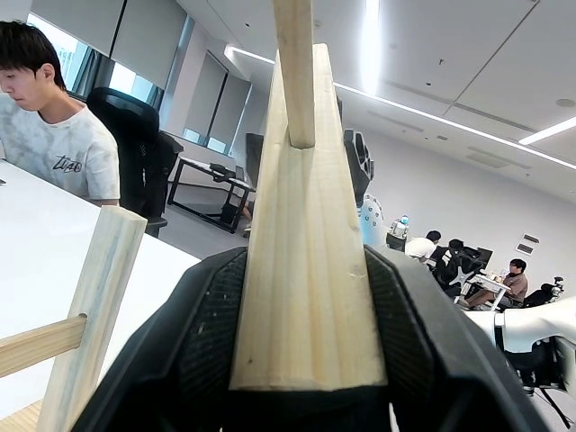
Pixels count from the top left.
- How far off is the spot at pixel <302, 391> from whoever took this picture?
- 68 millimetres from the camera.
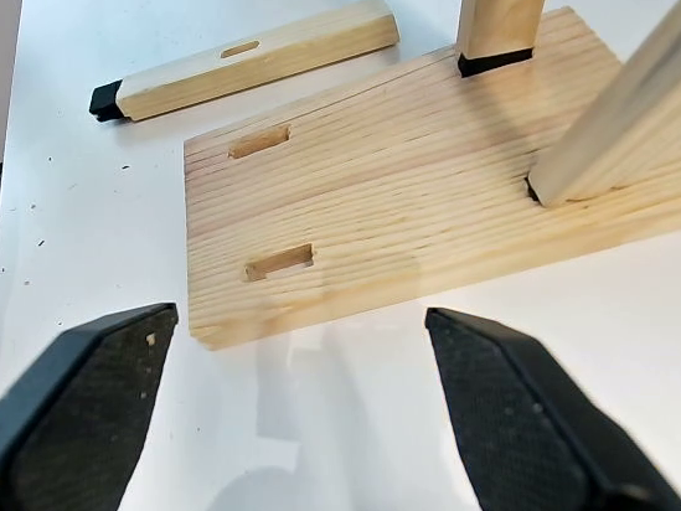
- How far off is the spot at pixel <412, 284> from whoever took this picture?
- 171 millimetres from the camera.
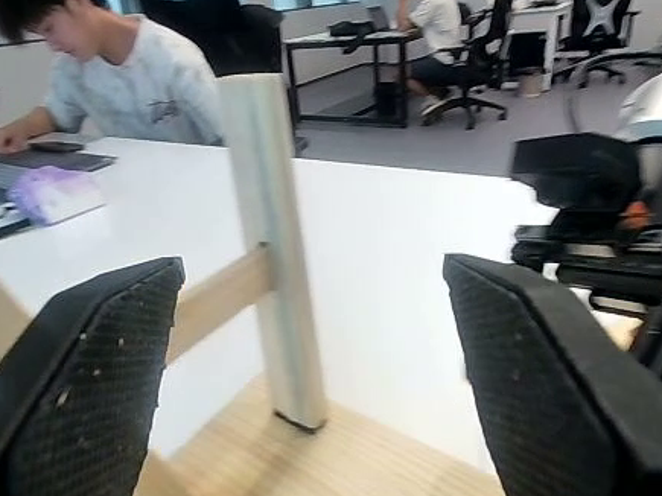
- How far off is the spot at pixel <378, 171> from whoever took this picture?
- 769 millimetres from the camera.
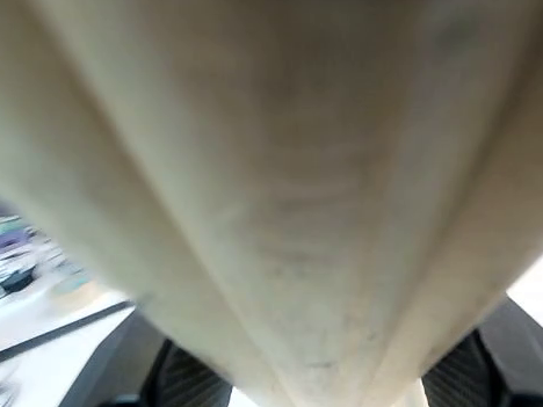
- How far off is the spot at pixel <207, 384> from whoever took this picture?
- 74 millimetres from the camera.
